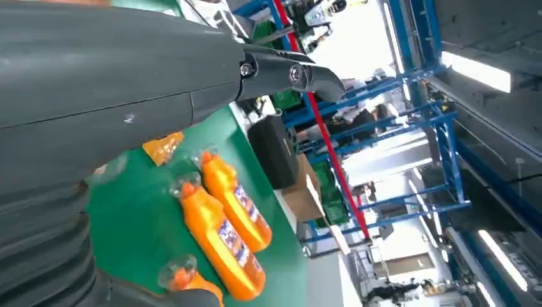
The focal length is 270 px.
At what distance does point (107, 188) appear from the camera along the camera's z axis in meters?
0.406

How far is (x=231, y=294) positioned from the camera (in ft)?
1.794

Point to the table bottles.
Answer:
(224, 243)
